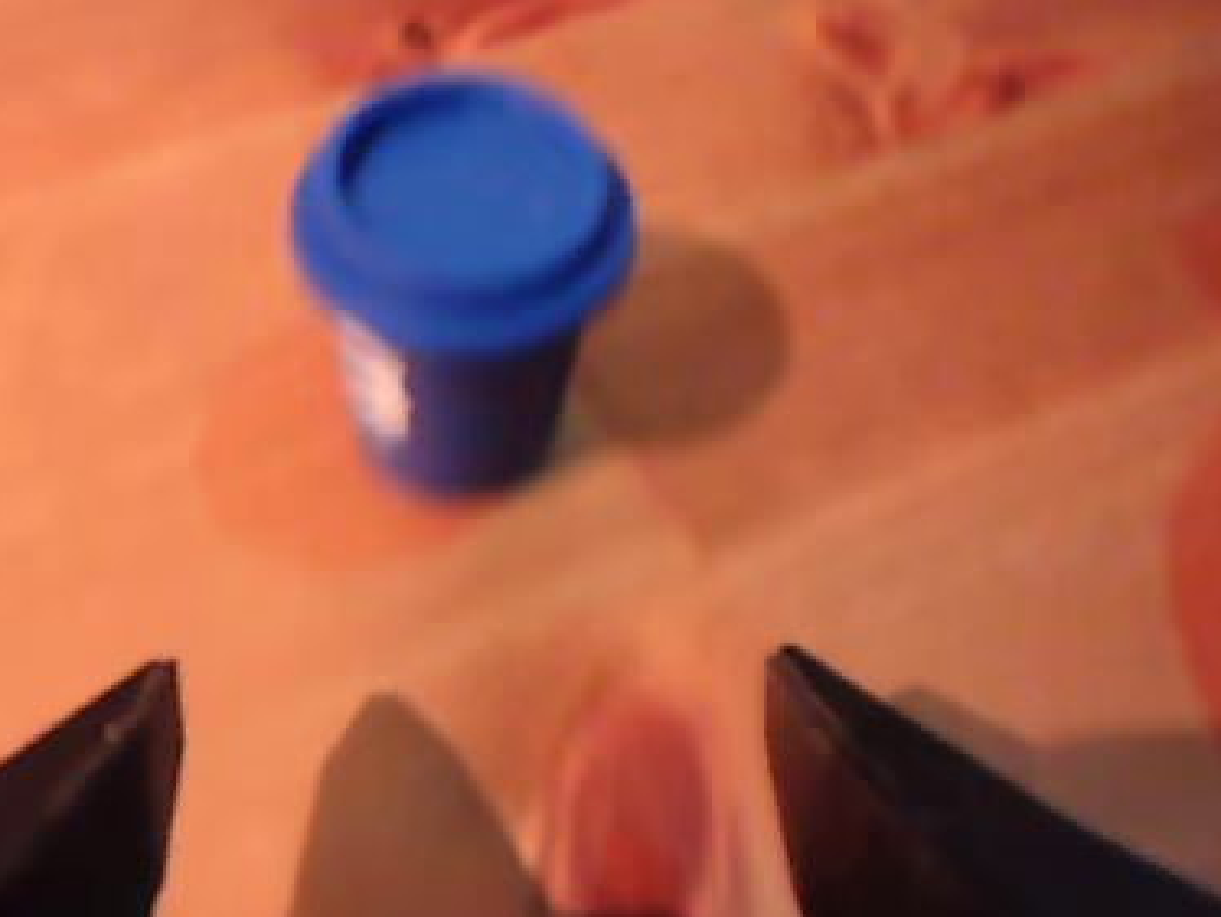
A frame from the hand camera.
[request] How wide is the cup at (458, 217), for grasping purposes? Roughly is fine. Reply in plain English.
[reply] About 32 mm, judging by the image.
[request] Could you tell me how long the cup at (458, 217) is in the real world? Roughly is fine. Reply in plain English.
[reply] My estimate is 49 mm.
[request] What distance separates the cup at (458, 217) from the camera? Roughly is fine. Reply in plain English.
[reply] Close to 150 mm.
